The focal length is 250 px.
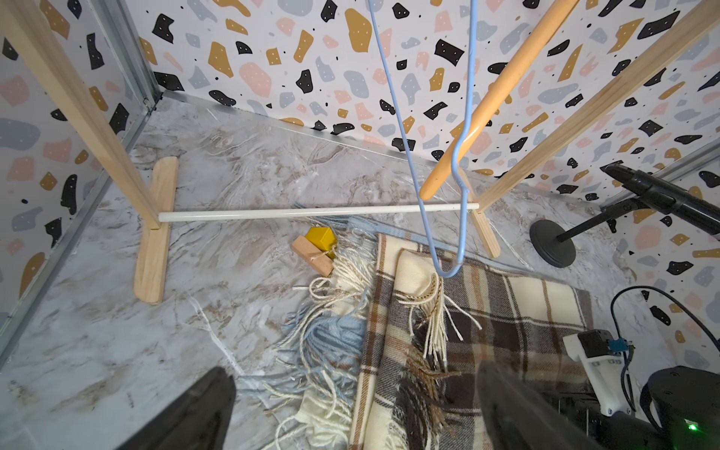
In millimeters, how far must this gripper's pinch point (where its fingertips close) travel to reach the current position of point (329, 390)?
269

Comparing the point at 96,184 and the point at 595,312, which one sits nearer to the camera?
the point at 96,184

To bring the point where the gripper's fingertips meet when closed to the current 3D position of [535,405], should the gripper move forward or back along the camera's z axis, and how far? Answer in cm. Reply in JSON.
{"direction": "back", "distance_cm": 2.7}

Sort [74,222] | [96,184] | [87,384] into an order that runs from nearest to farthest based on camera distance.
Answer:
1. [87,384]
2. [74,222]
3. [96,184]

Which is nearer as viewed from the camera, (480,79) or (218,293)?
(218,293)

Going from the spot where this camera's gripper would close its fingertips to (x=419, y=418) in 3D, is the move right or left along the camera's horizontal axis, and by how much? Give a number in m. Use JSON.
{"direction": "right", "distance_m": 0.080}

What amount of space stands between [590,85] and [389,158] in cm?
38.9

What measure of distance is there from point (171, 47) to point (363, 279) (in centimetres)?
49.5

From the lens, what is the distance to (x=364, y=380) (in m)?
0.33

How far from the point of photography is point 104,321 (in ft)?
0.99

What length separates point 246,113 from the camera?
20.05 inches

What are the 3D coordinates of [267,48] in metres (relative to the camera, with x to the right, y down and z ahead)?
(-0.150, -0.296, 0.429)

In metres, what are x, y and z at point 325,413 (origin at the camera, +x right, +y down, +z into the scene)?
(-0.038, 0.210, 0.317)

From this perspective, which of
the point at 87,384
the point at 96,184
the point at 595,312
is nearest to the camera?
the point at 87,384

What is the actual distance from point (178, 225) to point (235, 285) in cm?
12.4

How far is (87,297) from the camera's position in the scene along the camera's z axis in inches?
12.10

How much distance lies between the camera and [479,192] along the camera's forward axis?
59.0 cm

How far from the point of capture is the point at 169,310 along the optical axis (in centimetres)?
32.4

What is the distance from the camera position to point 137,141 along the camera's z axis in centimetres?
41.6

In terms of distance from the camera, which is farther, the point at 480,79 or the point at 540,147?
the point at 480,79

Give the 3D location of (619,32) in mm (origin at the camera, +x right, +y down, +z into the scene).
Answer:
(420, -302, 402)

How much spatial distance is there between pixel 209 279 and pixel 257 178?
0.589ft

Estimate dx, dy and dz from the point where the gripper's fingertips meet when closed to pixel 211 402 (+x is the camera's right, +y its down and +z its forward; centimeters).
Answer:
(-4.7, 0.1, -1.3)

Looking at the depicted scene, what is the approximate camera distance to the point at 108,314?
305mm

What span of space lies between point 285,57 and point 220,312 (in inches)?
15.98

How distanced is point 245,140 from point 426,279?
40.0 cm

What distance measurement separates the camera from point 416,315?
14.60 inches
